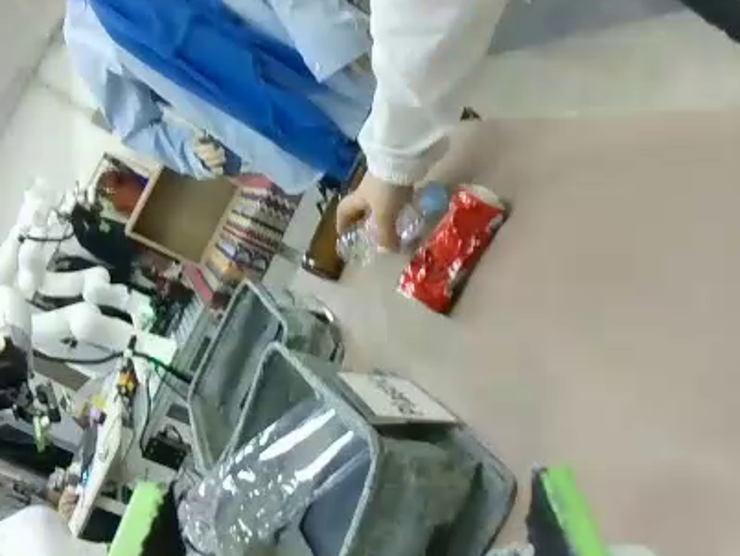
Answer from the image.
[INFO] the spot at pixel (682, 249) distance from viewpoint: 0.41 metres
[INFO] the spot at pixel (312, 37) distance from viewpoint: 1.07 metres
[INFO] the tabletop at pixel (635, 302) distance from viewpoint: 0.42 metres
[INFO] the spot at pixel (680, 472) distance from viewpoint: 0.33 metres
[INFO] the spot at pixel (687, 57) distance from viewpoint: 1.69 metres
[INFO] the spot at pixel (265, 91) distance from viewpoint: 1.11 metres
